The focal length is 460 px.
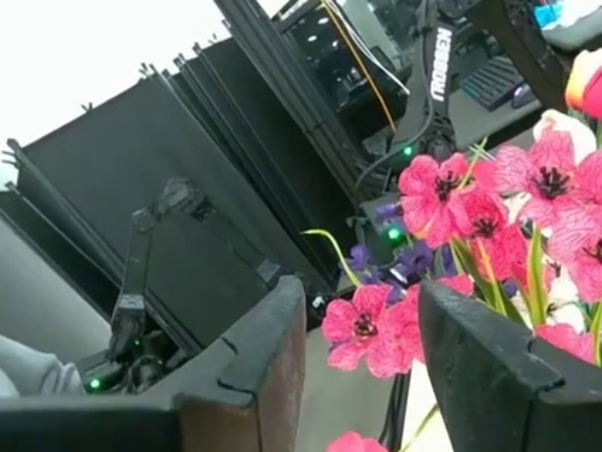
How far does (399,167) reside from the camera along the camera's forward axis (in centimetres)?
55.2

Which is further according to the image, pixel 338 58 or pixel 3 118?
pixel 338 58

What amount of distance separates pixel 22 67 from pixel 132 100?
0.882 meters

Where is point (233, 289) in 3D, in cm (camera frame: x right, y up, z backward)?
(-38.8, -36.7, -270.7)

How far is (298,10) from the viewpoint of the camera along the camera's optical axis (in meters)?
3.499

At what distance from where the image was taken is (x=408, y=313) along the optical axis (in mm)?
168

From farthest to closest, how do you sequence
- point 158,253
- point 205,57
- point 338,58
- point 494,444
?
1. point 338,58
2. point 205,57
3. point 158,253
4. point 494,444

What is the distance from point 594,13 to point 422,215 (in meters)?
1.259

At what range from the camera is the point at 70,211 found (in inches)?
91.32

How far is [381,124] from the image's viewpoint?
3663 millimetres

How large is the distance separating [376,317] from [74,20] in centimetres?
335.2

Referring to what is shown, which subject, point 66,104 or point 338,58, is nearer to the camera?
point 66,104

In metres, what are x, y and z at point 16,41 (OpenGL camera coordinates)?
(-1.738, 1.126, -2.849)

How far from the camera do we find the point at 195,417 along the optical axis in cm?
3.9

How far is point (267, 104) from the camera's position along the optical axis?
119.29 inches

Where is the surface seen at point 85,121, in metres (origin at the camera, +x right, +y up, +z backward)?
(-1.116, 0.544, -2.426)

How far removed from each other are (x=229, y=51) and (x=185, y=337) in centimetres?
177.8

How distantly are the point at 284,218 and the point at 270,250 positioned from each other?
10.85 inches

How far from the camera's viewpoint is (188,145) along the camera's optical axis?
106.91 inches

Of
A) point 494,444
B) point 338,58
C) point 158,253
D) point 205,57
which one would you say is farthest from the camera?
point 338,58

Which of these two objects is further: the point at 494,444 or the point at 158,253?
the point at 158,253

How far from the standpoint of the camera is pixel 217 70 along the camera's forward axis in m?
2.897

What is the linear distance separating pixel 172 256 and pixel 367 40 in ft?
7.416
